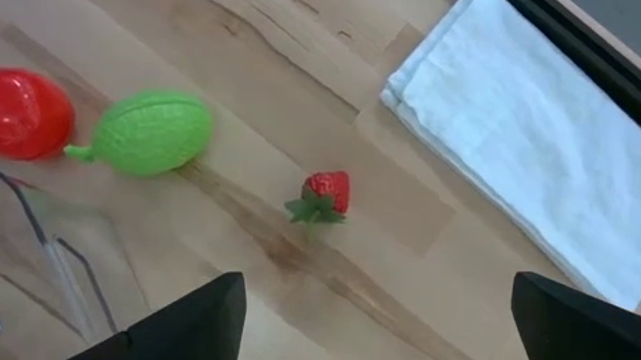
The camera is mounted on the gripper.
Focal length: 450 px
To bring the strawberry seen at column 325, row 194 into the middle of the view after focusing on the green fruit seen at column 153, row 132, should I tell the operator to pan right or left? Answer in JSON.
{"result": "right"}

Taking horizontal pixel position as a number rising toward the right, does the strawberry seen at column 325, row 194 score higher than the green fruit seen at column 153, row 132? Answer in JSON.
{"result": "yes"}

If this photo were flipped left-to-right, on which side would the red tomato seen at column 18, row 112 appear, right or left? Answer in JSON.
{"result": "right"}

